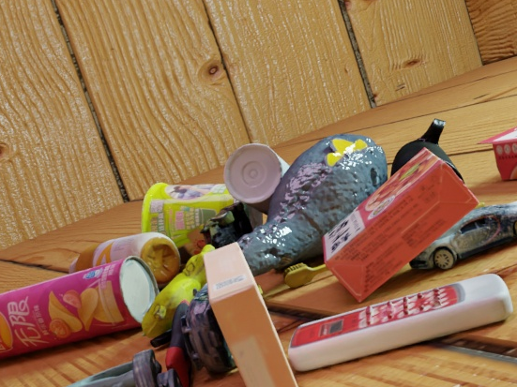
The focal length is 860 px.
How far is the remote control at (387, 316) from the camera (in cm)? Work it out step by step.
Edge pixels: (287, 351), (509, 293)
True size across the view ≈ 14.2 cm
Size in the image = √((509 − 287)² + (351 − 293)²) = 229 px
Depth = focal length × true size / size in the image = 860 × 14.2 / 229 = 53.3 cm
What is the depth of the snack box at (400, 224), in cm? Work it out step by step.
Edge pixels: (332, 273), (454, 172)
True size across the view ≈ 12.6 cm
Size in the image = √((454 − 332)² + (273 − 172)²) = 158 px
Depth = focal length × true size / size in the image = 860 × 12.6 / 158 = 68.6 cm
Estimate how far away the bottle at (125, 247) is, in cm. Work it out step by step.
Edge pixels: (80, 253), (179, 270)
True size across the view ≈ 12.3 cm
Size in the image = √((179 − 80)² + (270 − 253)²) = 100 px
Depth = focal length × true size / size in the image = 860 × 12.3 / 100 = 105.8 cm
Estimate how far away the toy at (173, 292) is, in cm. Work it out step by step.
Edge pixels: (214, 248), (145, 335)
True size across the view ≈ 9.8 cm
Size in the image = √((214 − 145)² + (335 − 248)²) = 111 px
Depth = focal length × true size / size in the image = 860 × 9.8 / 111 = 75.9 cm
